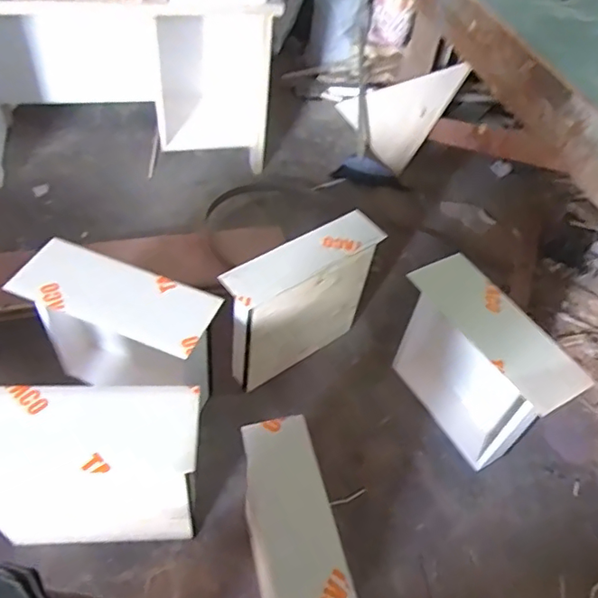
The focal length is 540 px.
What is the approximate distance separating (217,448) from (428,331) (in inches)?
30.44

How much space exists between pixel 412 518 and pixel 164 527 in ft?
2.29

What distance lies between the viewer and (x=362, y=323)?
206.4 cm

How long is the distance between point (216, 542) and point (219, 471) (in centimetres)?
25.8

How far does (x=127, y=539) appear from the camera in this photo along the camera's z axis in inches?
57.93

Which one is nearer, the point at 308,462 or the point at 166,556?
the point at 308,462

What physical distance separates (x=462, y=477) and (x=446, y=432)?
0.16m

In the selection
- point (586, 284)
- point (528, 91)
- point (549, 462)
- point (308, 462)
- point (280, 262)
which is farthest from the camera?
point (586, 284)

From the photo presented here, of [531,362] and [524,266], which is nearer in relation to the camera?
[531,362]

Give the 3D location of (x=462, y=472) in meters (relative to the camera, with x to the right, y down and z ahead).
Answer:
(0.505, 0.539, 1.685)

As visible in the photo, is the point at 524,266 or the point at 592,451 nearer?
the point at 592,451

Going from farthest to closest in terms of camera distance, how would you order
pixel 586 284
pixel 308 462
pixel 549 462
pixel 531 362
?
pixel 586 284 → pixel 549 462 → pixel 531 362 → pixel 308 462

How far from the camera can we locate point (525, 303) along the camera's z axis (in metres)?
2.25

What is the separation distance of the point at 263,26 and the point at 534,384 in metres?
1.67

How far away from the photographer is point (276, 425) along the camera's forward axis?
1203 mm

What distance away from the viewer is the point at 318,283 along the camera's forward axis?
1584 millimetres

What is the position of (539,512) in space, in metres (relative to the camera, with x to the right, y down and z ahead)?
(0.710, 0.630, 1.603)

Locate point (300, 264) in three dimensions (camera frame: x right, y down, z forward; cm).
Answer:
(0.4, -9.8, 153.7)

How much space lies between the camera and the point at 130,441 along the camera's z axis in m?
1.14

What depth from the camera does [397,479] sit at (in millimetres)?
1660

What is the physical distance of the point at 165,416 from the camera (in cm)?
117.6

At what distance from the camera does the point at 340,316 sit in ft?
6.18

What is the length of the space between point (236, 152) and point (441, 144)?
39.37 inches
